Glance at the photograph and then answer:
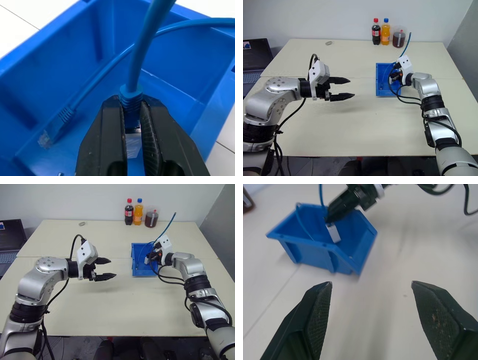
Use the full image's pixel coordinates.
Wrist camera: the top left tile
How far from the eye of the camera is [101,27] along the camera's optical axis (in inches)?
6.69

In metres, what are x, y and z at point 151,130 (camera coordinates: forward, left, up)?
(0.072, -0.012, -0.015)

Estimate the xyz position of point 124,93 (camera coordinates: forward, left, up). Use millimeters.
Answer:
(87, -3, -2)

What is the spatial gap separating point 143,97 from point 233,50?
8.4 cm

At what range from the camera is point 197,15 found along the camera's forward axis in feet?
0.46

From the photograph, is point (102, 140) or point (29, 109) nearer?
point (102, 140)

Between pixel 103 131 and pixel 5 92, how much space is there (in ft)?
0.28

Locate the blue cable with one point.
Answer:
(151, 29)

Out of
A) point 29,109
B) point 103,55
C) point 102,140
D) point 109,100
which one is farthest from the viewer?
point 103,55

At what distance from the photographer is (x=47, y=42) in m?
0.13

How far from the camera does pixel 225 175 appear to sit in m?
0.16

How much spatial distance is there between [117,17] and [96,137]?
0.437 feet

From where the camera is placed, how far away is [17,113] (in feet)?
0.46

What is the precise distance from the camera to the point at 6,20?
26.7 cm

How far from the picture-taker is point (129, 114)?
0.308ft

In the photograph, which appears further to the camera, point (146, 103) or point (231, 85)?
point (231, 85)

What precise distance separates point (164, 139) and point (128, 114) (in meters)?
0.03

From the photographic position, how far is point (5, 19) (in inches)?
10.56

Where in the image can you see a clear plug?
[45, 139]
